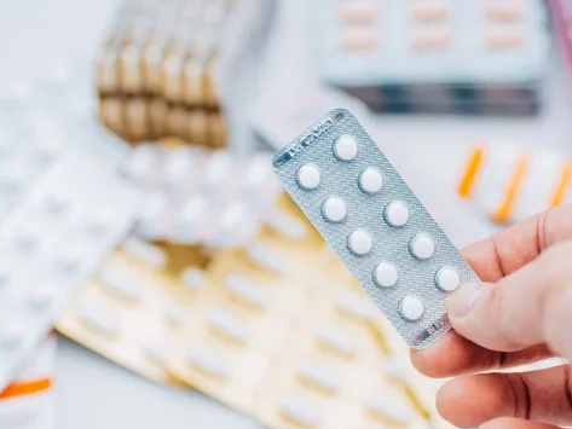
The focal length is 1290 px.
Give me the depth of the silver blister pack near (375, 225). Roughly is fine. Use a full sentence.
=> The silver blister pack near (375, 225) sits 44 centimeters from the camera.
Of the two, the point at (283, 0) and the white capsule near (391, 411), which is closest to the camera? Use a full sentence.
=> Between the point at (283, 0) and the white capsule near (391, 411), the one that comes first in depth is the white capsule near (391, 411).
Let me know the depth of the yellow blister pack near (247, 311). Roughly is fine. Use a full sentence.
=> From the viewpoint of this photo, the yellow blister pack near (247, 311) is 57 centimeters away.
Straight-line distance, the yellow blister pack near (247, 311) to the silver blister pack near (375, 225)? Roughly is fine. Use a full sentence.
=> The straight-line distance between the yellow blister pack near (247, 311) and the silver blister pack near (375, 225) is 14 centimeters.
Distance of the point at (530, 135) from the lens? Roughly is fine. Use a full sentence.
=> Relative to the camera, the point at (530, 135) sits at a depth of 61 centimeters.
